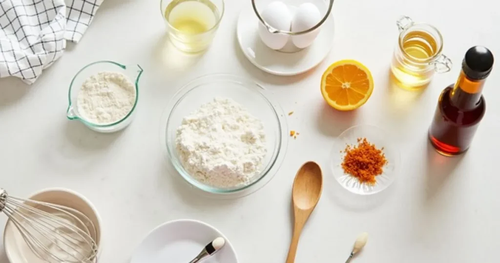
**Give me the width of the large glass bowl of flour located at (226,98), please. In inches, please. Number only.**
6.8

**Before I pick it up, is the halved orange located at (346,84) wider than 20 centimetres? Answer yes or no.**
No.

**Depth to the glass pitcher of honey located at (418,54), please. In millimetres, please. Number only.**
1274

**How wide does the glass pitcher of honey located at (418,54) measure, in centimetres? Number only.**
8.2

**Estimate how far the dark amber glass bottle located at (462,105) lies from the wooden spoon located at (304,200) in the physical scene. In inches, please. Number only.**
9.9

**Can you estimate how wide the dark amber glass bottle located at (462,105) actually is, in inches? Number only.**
2.5

